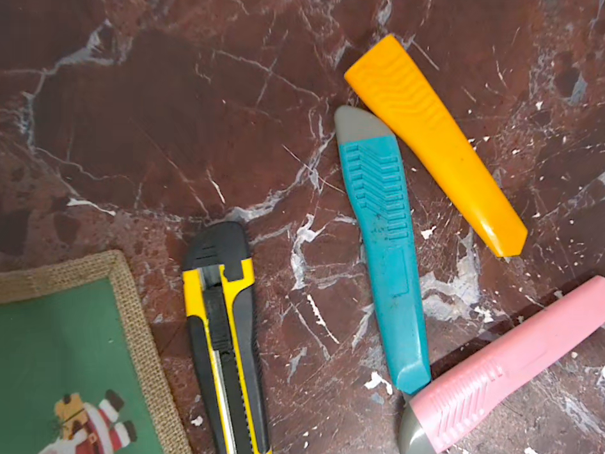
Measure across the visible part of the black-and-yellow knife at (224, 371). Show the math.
True size ~ 3.4 cm
Opposite edges: (196, 374), (259, 368)
Size in the image = sqrt((259 - 196)**2 + (374 - 368)**2) = 63 px
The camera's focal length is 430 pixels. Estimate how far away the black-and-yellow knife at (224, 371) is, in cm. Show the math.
Distance from the camera = focal length * true size / size in the image = 430 * 3.4 / 63 = 23.2 cm
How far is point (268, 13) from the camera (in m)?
0.249
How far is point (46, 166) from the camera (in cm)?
24.6
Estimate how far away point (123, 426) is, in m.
0.236
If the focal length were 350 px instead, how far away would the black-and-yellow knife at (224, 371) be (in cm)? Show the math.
Distance from the camera = focal length * true size / size in the image = 350 * 3.4 / 63 = 18.9 cm
